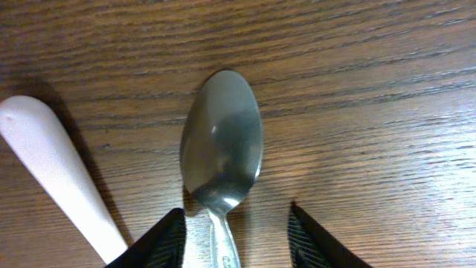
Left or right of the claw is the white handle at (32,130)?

Going by the photo, left.

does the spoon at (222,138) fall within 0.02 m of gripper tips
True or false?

false

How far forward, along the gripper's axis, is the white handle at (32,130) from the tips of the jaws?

8 mm in the pointing direction.

